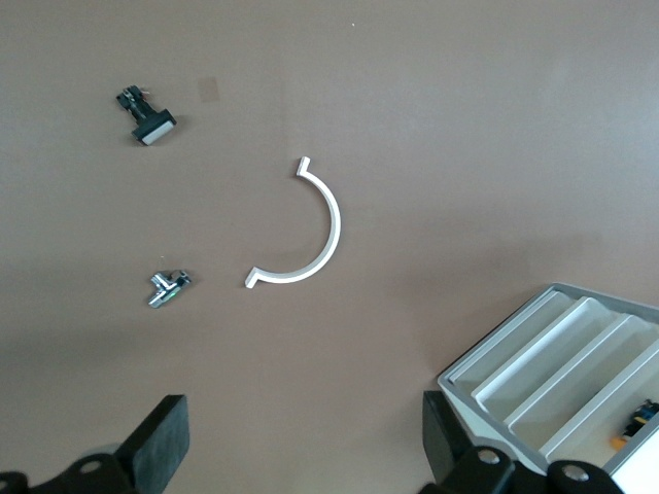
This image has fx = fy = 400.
Q1. Can you measure pixel (361, 42) to pixel (575, 101) (mm)?
A1. approximately 385 mm

Q2. Along the viewing direction, how far away is pixel (59, 435) (mm)?
A2. approximately 525 mm

Q3. Give me the depth of pixel (98, 413). Answer in mm.
A3. approximately 534 mm

Q4. Distance, pixel (98, 413) to pixel (248, 29) (mm)?
A4. approximately 545 mm

